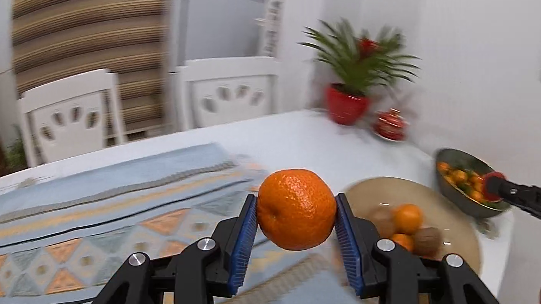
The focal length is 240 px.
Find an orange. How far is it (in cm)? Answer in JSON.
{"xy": [295, 205], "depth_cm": 9.8}
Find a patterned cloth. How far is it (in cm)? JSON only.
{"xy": [278, 300], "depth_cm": 25.2}
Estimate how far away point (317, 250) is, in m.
0.329
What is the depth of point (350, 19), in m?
0.767
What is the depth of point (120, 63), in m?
1.278
